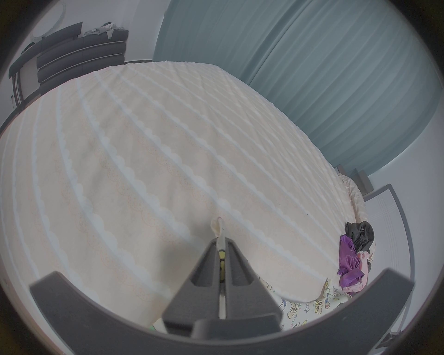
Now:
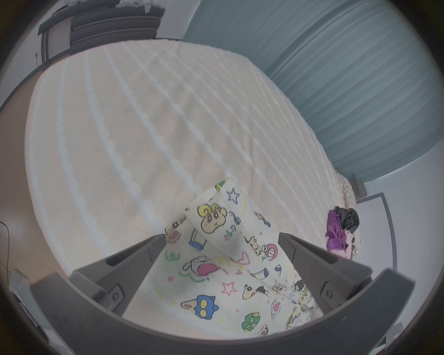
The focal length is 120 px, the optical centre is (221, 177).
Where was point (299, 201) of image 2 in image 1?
[303, 263]
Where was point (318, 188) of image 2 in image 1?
[325, 217]
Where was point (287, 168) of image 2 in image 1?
[282, 222]
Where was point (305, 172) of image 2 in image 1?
[308, 206]
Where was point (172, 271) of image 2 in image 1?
out of view
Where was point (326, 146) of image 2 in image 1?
[322, 146]
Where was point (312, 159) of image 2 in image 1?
[313, 177]
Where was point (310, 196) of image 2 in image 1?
[318, 240]
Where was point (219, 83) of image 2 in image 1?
[162, 110]
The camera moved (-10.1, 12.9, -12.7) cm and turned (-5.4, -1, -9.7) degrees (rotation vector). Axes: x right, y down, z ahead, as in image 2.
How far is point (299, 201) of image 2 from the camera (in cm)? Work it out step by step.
Match in image 1: (303, 263)
Lens distortion: too large to triangulate
Depth by eye ~ 34.8 cm
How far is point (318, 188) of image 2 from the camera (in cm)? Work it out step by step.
Match in image 1: (325, 217)
Lens distortion: too large to triangulate
Depth by eye ~ 48.7 cm
